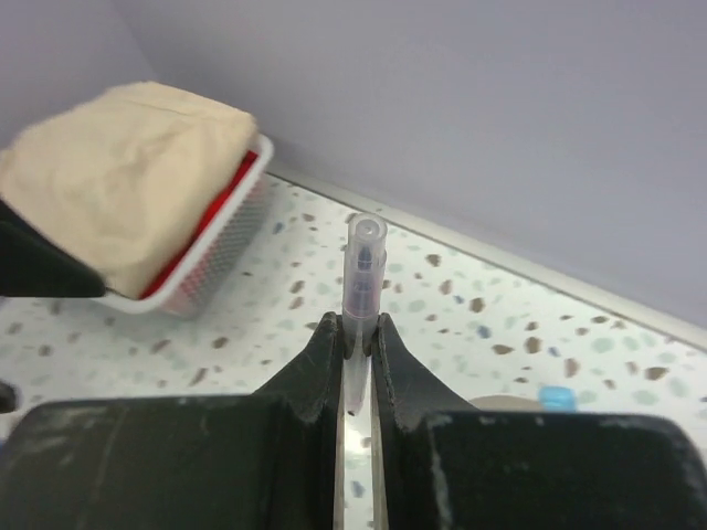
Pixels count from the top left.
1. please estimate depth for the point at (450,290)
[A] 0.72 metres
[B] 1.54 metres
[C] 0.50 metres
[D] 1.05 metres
[C] 0.50 metres
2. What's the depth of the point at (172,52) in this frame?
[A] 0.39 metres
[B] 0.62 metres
[B] 0.62 metres
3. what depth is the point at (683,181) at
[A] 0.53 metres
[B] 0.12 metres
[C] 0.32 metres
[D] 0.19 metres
[C] 0.32 metres
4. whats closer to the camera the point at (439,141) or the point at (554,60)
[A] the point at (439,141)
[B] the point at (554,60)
[B] the point at (554,60)
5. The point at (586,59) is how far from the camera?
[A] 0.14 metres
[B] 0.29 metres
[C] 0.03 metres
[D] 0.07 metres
[B] 0.29 metres
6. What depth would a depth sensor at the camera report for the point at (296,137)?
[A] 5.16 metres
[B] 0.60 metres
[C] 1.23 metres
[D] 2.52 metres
[B] 0.60 metres
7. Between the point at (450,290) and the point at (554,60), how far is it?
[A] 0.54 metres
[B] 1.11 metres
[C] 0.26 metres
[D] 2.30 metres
[C] 0.26 metres
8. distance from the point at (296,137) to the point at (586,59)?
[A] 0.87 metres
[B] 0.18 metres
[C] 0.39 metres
[C] 0.39 metres
